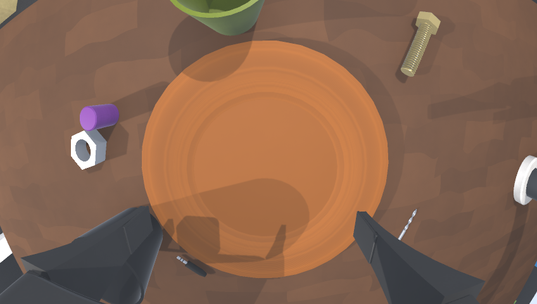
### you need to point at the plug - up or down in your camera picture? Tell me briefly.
Down.

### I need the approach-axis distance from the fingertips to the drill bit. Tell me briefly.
Around 13.5 cm to go.

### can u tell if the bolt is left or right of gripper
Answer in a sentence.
For the bolt, it's right.

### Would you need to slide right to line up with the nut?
no

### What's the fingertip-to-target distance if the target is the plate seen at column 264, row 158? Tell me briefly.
Around 12.3 cm, I'd say.

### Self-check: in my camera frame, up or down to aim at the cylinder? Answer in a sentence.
Nudge it up.

